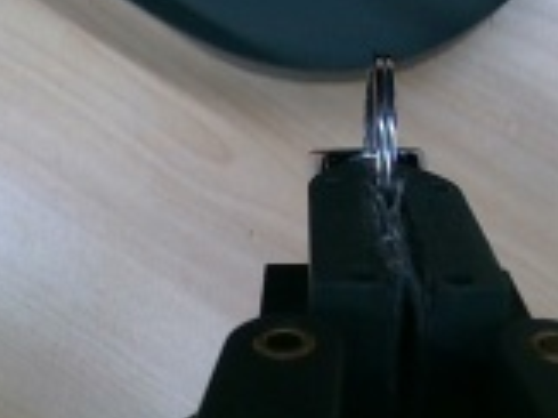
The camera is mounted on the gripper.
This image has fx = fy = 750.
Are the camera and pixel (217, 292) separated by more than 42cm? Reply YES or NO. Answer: NO
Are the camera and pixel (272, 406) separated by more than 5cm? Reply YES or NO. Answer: YES
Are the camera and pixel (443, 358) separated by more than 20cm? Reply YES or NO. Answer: NO
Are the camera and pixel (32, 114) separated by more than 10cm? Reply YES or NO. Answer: YES
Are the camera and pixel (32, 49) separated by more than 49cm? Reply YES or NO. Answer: NO
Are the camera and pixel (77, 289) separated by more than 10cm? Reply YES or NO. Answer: YES
